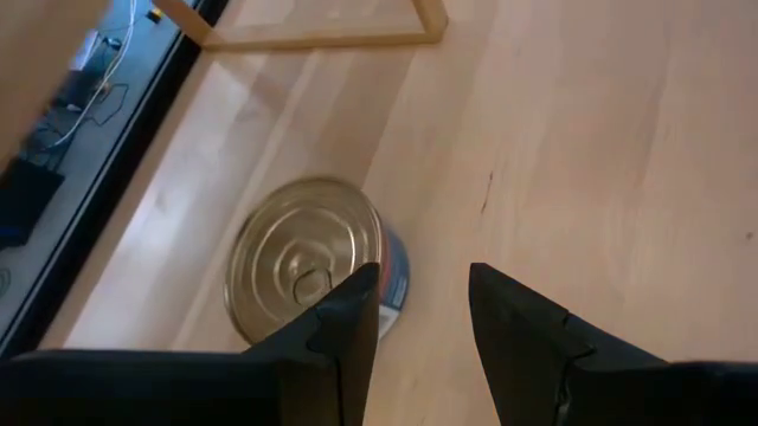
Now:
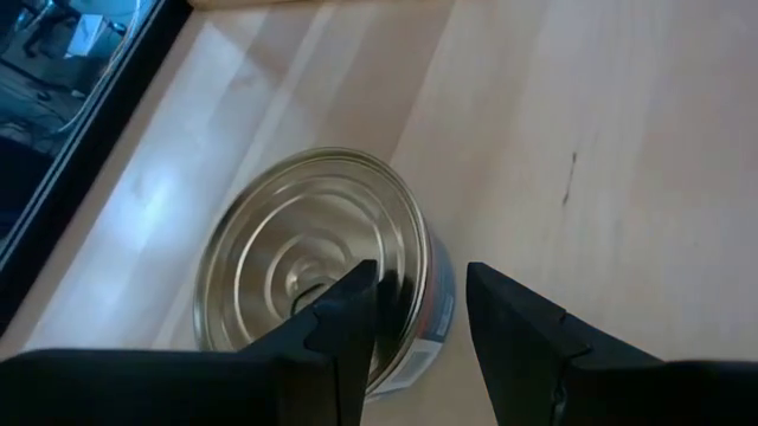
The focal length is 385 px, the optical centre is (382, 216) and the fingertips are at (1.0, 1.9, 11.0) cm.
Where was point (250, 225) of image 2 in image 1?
[262, 231]
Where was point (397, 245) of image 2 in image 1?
[364, 243]
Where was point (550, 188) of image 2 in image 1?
[474, 199]
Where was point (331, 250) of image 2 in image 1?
[319, 247]
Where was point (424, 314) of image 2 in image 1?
[382, 288]
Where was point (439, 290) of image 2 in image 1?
[392, 272]
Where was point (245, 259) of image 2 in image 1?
[259, 256]
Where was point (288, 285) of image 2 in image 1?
[289, 270]
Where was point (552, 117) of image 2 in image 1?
[478, 145]
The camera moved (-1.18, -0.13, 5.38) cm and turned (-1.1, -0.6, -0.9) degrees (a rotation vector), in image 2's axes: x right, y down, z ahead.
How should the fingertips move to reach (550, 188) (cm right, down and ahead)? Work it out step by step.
In image 1: (474, 199)
Lens distortion: small
Corrected for the turn = (474, 199) rotated by (1.1, 0.6, 0.9) degrees = (479, 193)
Shift in x = 479 - 550 = -71 px
Pixels from centre = 479 - 382 = 97 px
Depth = (focal length · move right - pixels from centre · move ahead) / shift = (385 · (-1.18) - 97 · 5.38) / (-71) = (-454.3 - 521.86) / (-71) = -976.16 / (-71) = 13.7 cm
Right of the camera = (x - centre x) · depth / focal length = (550 - 382) · 13.7 / 385 = 6.0 cm
Down from the camera = (y - centre y) · depth / focal length = (188 - 216) · 13.7 / 385 = -1.0 cm
From the fingertips = (right, down, depth) - fingertips = (6.0, -1.0, 13.7) - (1.0, 1.9, 11.0) = (5.0, -2.9, 2.7) cm
Between the fingers? no
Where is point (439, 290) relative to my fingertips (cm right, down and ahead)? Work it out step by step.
In image 1: (392, 272)
Lens distortion: small
Corrected for the turn = (392, 272) rotated by (1.1, 0.6, 0.9) degrees = (395, 265)
Shift in x = 395 - 439 = -44 px
Pixels from centre = 395 - 382 = 13 px
Depth = (focal length · move right - pixels from centre · move ahead) / shift = (385 · (-1.18) - 13 · 5.38) / (-44) = (-454.3 - 69.94) / (-44) = -524.24 / (-44) = 11.9 cm
Right of the camera = (x - centre x) · depth / focal length = (439 - 382) · 11.9 / 385 = 1.8 cm
Down from the camera = (y - centre y) · depth / focal length = (290 - 216) · 11.9 / 385 = 2.3 cm
From the fingertips = (right, down, depth) - fingertips = (1.8, 2.3, 11.9) - (1.0, 1.9, 11.0) = (0.8, 0.4, 0.9) cm
Between the fingers? maybe
